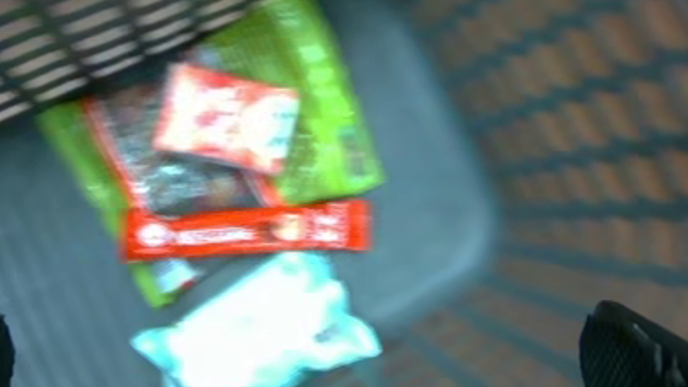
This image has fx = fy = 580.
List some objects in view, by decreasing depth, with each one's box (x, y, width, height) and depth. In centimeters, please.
- red stick packet: [122, 199, 249, 64]; 37.7 cm
- green snack bag: [37, 103, 139, 204]; 36.5 cm
- red and white packet: [152, 64, 148, 112]; 33.4 cm

